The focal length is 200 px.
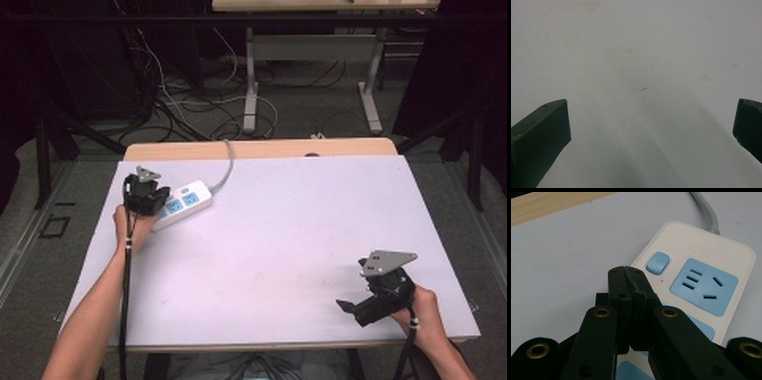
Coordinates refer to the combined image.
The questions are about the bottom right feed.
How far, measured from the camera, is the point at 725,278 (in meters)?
0.13

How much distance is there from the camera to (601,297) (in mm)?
90

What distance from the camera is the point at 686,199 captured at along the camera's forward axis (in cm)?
22.7

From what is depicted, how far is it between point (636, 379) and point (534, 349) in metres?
0.06

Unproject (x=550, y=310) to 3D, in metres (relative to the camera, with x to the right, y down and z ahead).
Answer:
(-0.069, 0.020, 0.149)

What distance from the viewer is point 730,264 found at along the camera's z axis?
0.463ft

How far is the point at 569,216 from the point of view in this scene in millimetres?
210

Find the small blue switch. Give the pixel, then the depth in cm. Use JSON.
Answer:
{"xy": [657, 263], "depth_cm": 13.8}

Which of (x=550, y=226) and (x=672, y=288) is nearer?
(x=672, y=288)

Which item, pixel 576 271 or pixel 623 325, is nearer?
pixel 623 325

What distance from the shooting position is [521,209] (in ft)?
0.82

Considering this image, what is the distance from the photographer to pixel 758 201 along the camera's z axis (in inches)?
8.84

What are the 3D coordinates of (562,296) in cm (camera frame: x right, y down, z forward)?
(-6.2, 0.9, 15.6)

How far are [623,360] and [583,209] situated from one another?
0.18 m

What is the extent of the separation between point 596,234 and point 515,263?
0.276 feet

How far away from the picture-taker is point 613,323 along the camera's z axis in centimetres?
6.7

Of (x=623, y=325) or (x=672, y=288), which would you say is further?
(x=672, y=288)

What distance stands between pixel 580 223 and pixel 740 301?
6.56 inches
